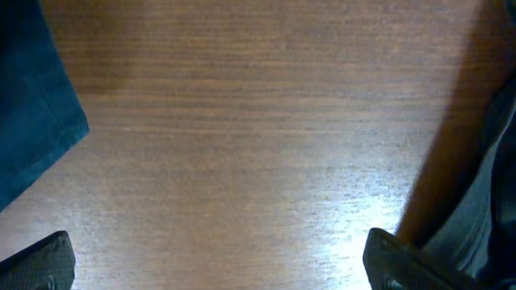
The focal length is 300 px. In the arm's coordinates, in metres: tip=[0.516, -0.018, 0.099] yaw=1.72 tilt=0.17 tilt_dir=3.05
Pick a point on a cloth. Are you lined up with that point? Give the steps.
Cloth: at (5, 119)
Where the gripper would land: (213, 145)
Error right in the image ≈ -0.085 m
Error up in the image ≈ 0.031 m
Image right, in the arm's axes = (cos(yaw), sin(yaw)) = (cos(1.72), sin(1.72)) = (-0.149, 0.989)
Image up, in the arm's axes = (-sin(yaw), cos(yaw)) = (-0.989, -0.149)
Move = error right × image right + error up × image up = -0.085 × (-0.149, 0.989) + 0.031 × (-0.989, -0.149) = (-0.018, -0.089) m
New position = tip + move = (0.516, -0.018) + (-0.018, -0.089) = (0.498, -0.107) m
Distance to move = √((-0.018)² + (-0.089)²) = 0.091 m
Lined up (within 0.02 m)? 0.091 ≥ 0.02, so no
